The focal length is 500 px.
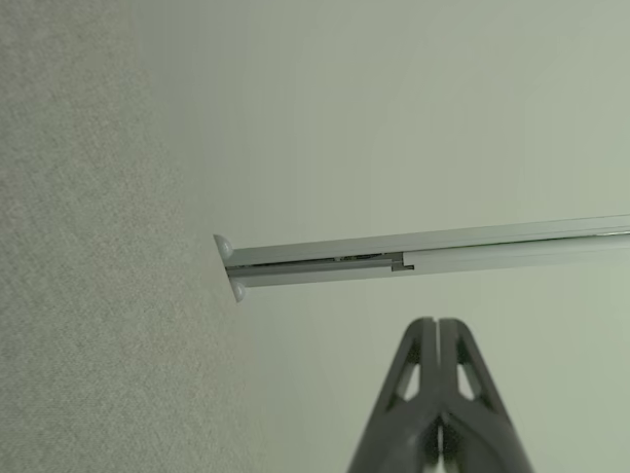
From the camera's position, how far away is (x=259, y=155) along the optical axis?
0.744m

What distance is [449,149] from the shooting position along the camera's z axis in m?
0.691

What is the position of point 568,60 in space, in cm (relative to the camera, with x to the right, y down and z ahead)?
(32.0, -23.0, 61.6)

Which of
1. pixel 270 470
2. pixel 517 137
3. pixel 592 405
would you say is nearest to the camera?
pixel 270 470

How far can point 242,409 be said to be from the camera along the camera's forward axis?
0.417 meters

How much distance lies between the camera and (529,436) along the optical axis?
870 millimetres

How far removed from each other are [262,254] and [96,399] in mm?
562

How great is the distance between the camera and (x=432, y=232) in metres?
0.746

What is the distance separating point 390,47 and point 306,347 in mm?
483

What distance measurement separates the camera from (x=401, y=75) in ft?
2.185

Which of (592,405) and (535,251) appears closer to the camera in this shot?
(535,251)

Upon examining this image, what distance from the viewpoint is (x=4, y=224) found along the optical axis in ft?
0.735

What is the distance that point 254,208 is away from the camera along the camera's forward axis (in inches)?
30.72

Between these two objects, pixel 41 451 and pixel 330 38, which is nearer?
pixel 41 451

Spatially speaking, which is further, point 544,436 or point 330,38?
point 544,436

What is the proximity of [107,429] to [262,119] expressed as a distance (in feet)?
1.735

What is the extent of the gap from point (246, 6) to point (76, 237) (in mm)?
490

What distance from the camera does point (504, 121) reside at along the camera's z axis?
26.07 inches

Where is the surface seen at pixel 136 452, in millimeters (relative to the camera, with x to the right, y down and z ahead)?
(-88, 108, 269)

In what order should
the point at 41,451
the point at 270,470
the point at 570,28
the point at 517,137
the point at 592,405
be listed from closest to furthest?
the point at 41,451 < the point at 270,470 < the point at 570,28 < the point at 517,137 < the point at 592,405

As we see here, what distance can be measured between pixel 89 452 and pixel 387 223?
0.566 m

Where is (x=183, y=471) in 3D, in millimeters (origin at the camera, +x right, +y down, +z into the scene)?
(-75, 136, 305)
